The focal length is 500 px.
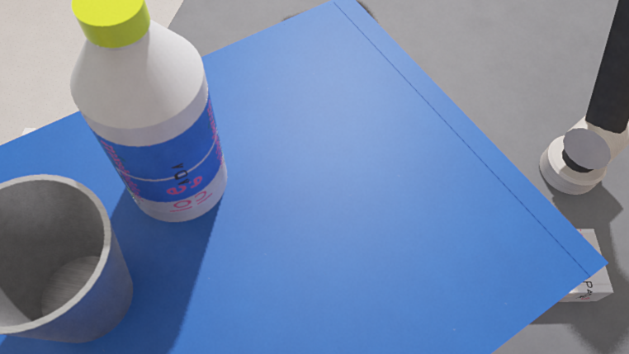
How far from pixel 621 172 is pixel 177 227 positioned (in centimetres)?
65.9

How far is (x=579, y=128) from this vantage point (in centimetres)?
61.7

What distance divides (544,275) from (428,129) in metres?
0.132

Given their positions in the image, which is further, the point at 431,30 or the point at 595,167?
the point at 431,30

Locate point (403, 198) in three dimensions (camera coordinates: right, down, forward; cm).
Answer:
(6.3, 1.5, 35.4)

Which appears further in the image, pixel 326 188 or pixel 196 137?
pixel 326 188

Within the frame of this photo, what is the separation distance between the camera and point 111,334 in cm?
30.0

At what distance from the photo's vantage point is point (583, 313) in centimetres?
61.6

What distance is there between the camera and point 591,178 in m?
0.671

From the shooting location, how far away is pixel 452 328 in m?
0.310

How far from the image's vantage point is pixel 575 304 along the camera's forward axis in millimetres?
621

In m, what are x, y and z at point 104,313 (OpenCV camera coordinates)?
(-0.113, 0.073, 0.269)

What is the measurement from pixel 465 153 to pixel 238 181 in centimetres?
16.9

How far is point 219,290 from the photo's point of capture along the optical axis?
316 millimetres

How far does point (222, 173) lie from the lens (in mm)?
336

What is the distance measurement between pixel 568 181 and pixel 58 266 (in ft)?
2.035
